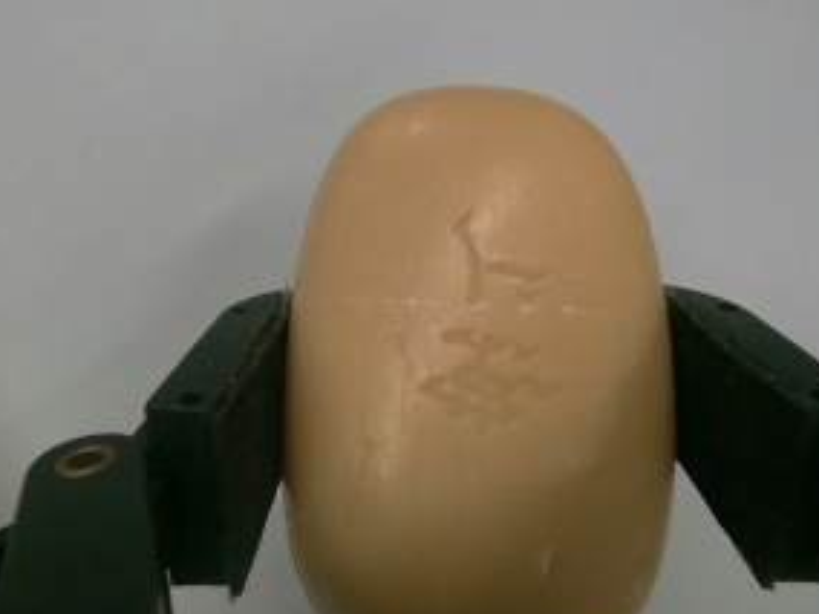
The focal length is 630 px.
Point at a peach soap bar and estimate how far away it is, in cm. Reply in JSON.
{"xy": [483, 433], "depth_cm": 7.4}
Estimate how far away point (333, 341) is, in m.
0.080
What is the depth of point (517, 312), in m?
0.078
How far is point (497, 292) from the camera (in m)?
0.078
